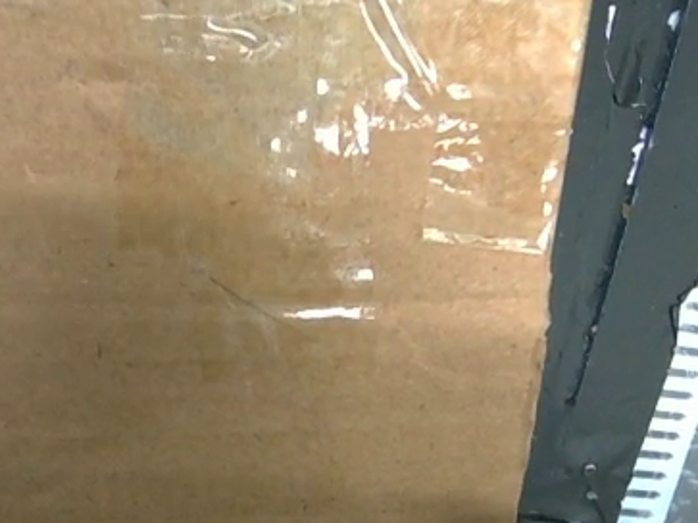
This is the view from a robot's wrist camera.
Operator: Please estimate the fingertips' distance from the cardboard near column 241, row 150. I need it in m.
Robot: 0.088 m
